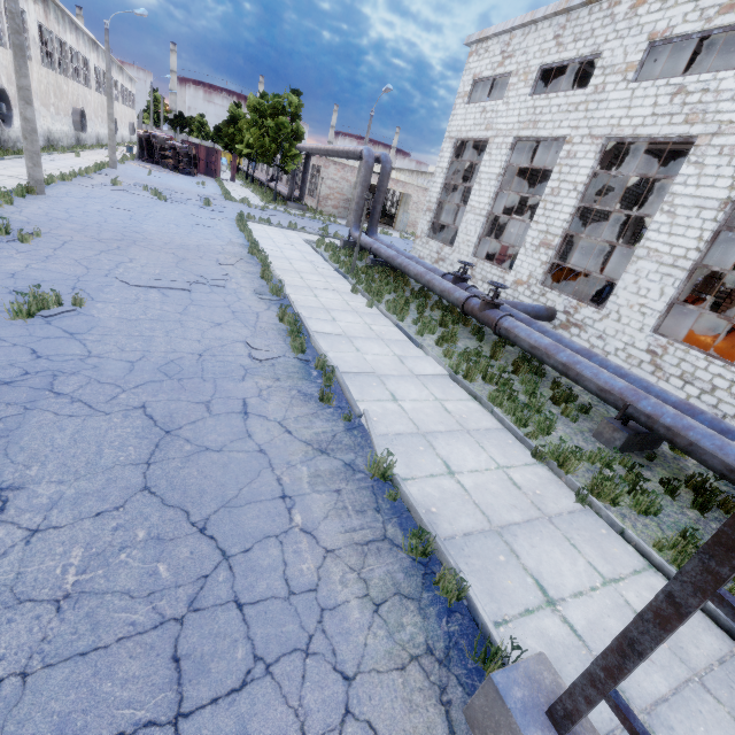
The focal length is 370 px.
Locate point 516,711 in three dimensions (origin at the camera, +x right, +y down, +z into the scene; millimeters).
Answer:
(1028, 2378, 2541)

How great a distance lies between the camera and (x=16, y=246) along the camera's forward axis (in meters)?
9.44

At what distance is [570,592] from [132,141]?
86743 mm

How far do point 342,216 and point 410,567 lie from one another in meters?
39.1

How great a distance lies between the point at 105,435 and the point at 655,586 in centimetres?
718

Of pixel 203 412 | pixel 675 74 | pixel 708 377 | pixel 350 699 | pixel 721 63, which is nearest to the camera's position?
pixel 350 699

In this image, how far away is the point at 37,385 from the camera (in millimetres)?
5105

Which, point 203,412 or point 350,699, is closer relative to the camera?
point 350,699

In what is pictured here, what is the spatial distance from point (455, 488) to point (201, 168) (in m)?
50.6

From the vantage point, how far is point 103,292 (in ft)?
27.2

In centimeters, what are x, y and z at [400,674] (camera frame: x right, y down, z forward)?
(28, 259, 310)

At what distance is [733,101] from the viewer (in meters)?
9.41

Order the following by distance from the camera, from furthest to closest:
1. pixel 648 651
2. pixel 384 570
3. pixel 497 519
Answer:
pixel 497 519 → pixel 384 570 → pixel 648 651

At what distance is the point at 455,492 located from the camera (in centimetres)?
528

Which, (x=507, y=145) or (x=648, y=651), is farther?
(x=507, y=145)

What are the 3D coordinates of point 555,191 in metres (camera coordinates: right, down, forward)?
(7.13, -6.69, 13.95)

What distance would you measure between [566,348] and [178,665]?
9118 millimetres

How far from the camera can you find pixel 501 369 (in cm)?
986

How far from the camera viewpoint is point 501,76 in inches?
660

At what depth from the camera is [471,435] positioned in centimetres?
674

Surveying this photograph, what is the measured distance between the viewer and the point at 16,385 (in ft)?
16.4

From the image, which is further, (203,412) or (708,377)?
(708,377)

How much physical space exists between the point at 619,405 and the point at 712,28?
36.0 feet
